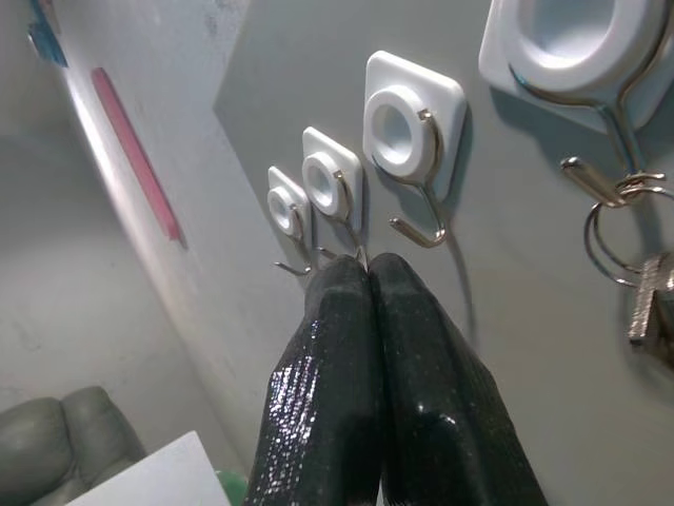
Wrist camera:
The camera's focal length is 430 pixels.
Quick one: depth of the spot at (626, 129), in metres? 0.084 metres
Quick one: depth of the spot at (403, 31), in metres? 0.123 metres
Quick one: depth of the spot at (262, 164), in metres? 0.258 metres
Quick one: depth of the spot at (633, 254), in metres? 0.092 metres
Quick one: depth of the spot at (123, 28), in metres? 0.408 metres
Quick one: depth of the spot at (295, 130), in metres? 0.204 metres
